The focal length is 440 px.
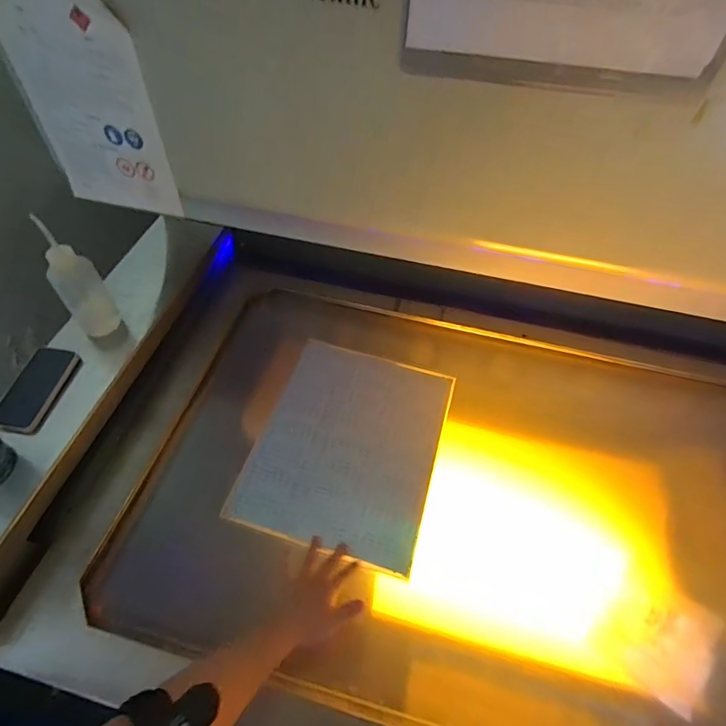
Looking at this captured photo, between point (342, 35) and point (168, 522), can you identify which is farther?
point (168, 522)

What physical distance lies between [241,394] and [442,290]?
0.526 m

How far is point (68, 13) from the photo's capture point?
1.773 ft

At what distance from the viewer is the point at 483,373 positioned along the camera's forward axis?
1075mm

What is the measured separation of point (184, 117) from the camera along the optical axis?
0.621m

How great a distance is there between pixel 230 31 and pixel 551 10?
34.8cm

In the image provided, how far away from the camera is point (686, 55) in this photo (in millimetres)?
452

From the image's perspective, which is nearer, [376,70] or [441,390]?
[376,70]

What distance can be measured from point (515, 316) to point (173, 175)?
30.18 inches

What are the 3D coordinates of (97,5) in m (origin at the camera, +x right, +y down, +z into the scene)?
(-0.316, -0.423, 0.535)

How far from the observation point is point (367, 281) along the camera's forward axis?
1.075 meters

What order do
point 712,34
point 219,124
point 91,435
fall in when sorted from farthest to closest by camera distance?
point 91,435 > point 219,124 > point 712,34

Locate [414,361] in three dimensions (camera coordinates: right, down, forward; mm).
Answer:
(128, -2, 1101)

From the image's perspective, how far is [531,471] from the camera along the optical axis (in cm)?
100.5

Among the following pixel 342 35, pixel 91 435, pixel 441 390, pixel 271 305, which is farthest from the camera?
pixel 271 305

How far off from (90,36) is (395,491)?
0.772 metres

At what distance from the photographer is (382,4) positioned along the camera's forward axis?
1.570 ft

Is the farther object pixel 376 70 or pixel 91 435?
pixel 91 435

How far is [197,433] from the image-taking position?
32.98 inches

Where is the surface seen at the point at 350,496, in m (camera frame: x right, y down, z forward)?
(-0.022, 0.231, 0.748)

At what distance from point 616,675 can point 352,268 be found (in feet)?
3.091

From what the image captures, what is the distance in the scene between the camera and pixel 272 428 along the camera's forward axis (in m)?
0.800

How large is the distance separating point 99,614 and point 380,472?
19.17 inches
